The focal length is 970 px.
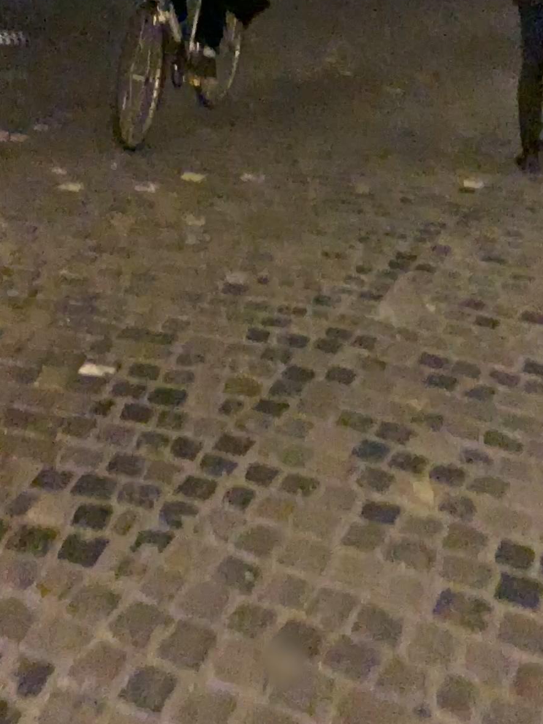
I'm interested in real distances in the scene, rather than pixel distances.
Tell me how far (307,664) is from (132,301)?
158 centimetres

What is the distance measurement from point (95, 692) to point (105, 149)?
338 cm

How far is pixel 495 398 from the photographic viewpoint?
8.49 ft

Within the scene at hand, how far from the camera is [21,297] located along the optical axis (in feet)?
9.95

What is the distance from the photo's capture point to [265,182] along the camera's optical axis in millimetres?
4241

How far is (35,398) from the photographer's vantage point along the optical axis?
2474 millimetres

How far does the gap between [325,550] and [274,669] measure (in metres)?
0.35

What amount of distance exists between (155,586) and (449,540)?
0.61 meters

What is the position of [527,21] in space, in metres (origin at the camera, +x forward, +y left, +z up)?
(4.25, -1.14, 1.52)

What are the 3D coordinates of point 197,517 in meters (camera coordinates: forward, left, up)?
(2.07, 0.16, -0.33)

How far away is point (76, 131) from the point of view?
16.0 ft

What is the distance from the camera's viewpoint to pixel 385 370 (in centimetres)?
269

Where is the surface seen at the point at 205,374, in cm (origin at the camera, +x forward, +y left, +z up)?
(262, 18, -3)

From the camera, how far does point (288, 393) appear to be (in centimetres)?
255

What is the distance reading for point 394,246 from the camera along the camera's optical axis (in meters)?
3.58

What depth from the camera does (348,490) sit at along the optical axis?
218 cm
